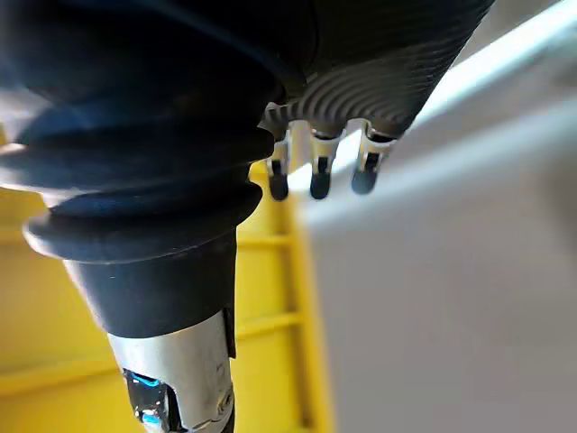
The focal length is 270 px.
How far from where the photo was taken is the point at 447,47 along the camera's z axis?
0.072m

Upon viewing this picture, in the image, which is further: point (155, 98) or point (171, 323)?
point (171, 323)

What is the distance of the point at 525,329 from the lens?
557 mm

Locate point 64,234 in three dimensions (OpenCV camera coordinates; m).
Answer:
(-0.042, 0.001, 0.053)

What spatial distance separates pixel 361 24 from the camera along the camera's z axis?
0.061 meters

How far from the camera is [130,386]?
78mm

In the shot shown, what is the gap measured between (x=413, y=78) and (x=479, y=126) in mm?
687

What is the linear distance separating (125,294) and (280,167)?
11.7 centimetres

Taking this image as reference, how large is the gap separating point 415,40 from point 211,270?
78mm

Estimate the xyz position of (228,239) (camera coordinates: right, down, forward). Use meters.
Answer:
(-0.015, 0.003, 0.078)

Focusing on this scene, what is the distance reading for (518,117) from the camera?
0.558m

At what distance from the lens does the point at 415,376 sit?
0.702m

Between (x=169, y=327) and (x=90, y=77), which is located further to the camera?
(x=169, y=327)

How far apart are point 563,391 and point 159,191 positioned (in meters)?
0.803

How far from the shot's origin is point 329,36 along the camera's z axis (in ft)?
0.199

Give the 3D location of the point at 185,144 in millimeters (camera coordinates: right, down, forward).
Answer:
(-18, -15, 50)

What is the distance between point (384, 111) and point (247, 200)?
7.4 centimetres

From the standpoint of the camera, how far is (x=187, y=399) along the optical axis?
3.17 inches

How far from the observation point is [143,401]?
0.078 m

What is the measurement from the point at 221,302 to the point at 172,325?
14 mm

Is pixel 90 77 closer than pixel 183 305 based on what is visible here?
Yes
